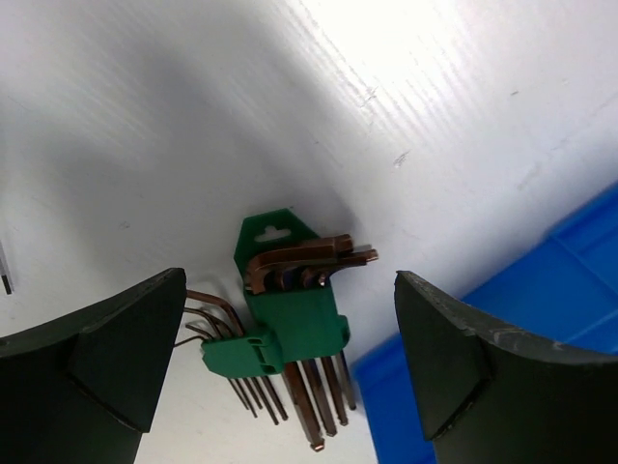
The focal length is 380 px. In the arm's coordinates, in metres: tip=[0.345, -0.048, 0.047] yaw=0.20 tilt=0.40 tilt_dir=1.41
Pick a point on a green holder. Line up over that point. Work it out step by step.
Green holder: at (301, 326)
Spot straight below the gripper: (282, 248)
Gap right in the image ~ 0.009 m
Gap up in the image ~ -0.049 m
Image right, in the arm's axes = (cos(yaw), sin(yaw)) = (cos(0.20), sin(0.20)) = (0.980, 0.199)
Image up, in the arm's axes = (-sin(yaw), cos(yaw)) = (-0.199, 0.980)
Move = gap right * image right + gap up * image up = 0.009 * (0.980, 0.199) + (-0.049) * (-0.199, 0.980) = (0.019, -0.046) m
Goal = tip + move = (0.345, -0.048) + (0.019, -0.046) = (0.364, -0.094) m
Distance to move = sqrt(0.019**2 + (-0.046)**2) = 0.050 m
Lined up already (within 0.02 m)? 0.050 >= 0.02, so no
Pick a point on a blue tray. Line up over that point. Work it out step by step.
Blue tray: at (558, 292)
Spot straight below the gripper: (282, 248)
Gap right in the image ~ 0.124 m
Gap up in the image ~ -0.020 m
Image right, in the arm's axes = (cos(yaw), sin(yaw)) = (cos(0.20), sin(0.20)) = (0.980, 0.199)
Image up, in the arm's axes = (-sin(yaw), cos(yaw)) = (-0.199, 0.980)
Move = gap right * image right + gap up * image up = 0.124 * (0.980, 0.199) + (-0.020) * (-0.199, 0.980) = (0.126, 0.005) m
Goal = tip + move = (0.345, -0.048) + (0.126, 0.005) = (0.471, -0.043) m
Distance to move = sqrt(0.126**2 + 0.005**2) = 0.126 m
Lined up already (within 0.02 m)? 0.126 >= 0.02, so no
